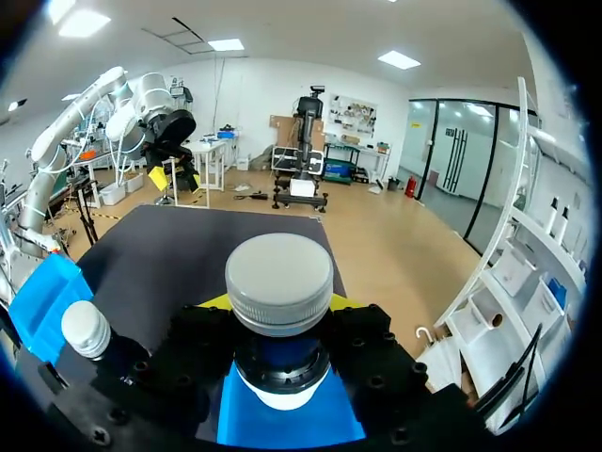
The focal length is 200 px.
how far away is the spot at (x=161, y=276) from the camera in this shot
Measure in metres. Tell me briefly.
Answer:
The spot at (x=161, y=276) is at a depth of 0.35 metres.
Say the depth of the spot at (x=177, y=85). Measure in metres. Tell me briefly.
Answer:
The spot at (x=177, y=85) sits 3.25 metres from the camera.
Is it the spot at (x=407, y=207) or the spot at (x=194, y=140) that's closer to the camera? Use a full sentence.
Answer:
Looking at the spot at (x=407, y=207) and the spot at (x=194, y=140), the camera sits closer to the spot at (x=407, y=207).
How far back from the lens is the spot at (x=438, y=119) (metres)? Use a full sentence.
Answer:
The spot at (x=438, y=119) has a depth from the camera of 2.74 metres.
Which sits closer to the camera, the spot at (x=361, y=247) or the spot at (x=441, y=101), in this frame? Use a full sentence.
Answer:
For the spot at (x=361, y=247) versus the spot at (x=441, y=101), closer to the camera is the spot at (x=361, y=247).
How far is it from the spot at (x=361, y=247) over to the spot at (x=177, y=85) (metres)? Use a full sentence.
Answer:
The straight-line distance between the spot at (x=361, y=247) and the spot at (x=177, y=85) is 4.94 metres.
